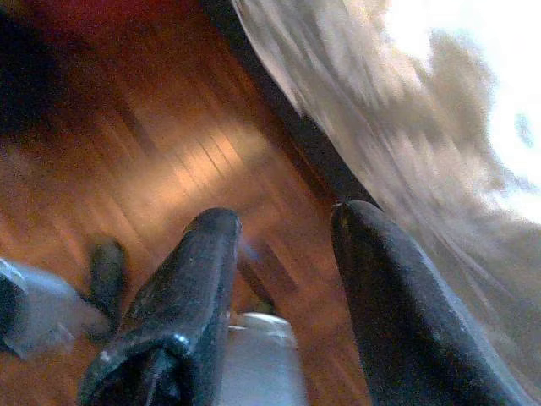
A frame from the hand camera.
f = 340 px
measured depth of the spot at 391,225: 80 mm
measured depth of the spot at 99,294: 617 mm
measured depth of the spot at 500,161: 241 mm
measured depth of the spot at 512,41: 229 mm
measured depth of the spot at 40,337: 363 mm
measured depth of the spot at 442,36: 233 mm
